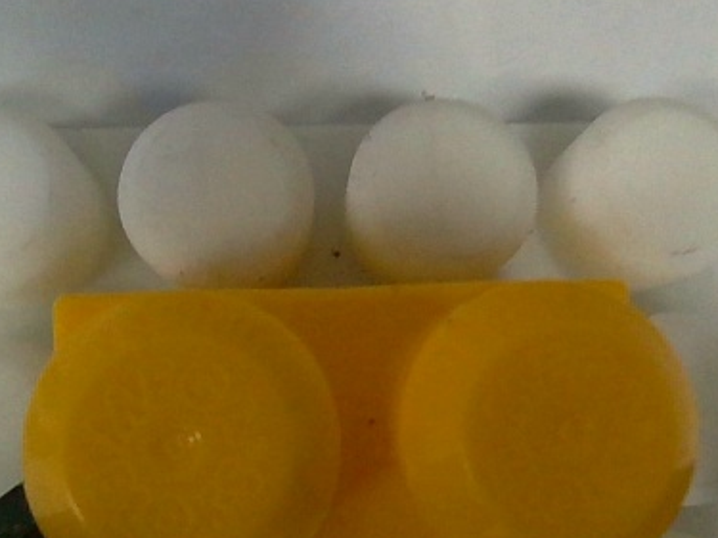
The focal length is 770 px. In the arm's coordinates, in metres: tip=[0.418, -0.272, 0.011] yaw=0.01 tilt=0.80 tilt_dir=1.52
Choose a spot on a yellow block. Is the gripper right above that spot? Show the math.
Yellow block: at (355, 445)
Going straight down, the gripper lands at: (420, 469)
Offset right in the image ≈ -0.011 m
Offset up in the image ≈ 0.000 m
Image right, in the arm's axes = (cos(yaw), sin(yaw)) = (cos(0.01), sin(0.01)) = (1.000, 0.010)
Image up, in the arm's axes = (-sin(yaw), cos(yaw)) = (-0.010, 1.000)
Move = offset right × image right + offset up × image up = -0.011 × (1.000, 0.010) + 0.000 × (-0.010, 1.000) = (-0.011, 0.000) m
Target = tip + move = (0.418, -0.272) + (-0.011, 0.000) = (0.407, -0.272) m
Distance to move = √((-0.011)² + 0.000²) = 0.011 m
Lined up (within 0.02 m)? 0.011 < 0.02, so yes
